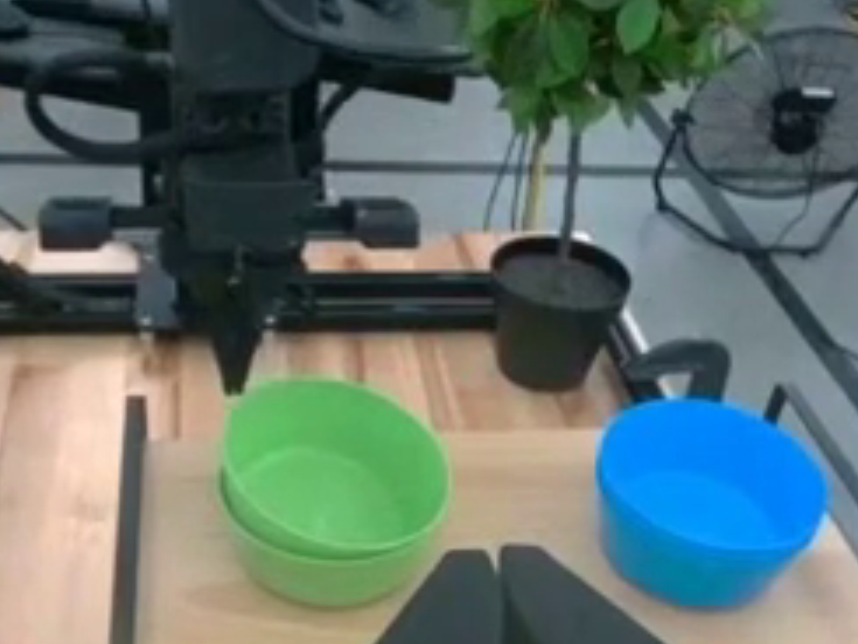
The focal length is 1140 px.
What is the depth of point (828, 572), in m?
0.611
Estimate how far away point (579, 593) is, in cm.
9.3
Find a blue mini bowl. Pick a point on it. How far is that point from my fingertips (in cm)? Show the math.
Where the fingertips would meet: pixel (500, 595), depth ≈ 10.9 cm
Blue mini bowl: pixel (709, 495), depth ≈ 62.7 cm
Ahead = object depth − fingertip depth = 62.7 − 10.9 = 51.8 cm
Right of the fingertips ≈ 16.6 cm
Down from the fingertips ≈ 3.3 cm
Straight-line distance = √(ahead² + right² + down²) = √(51.8² + 16.6² + 3.3²) = 54.5 cm
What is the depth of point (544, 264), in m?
0.974
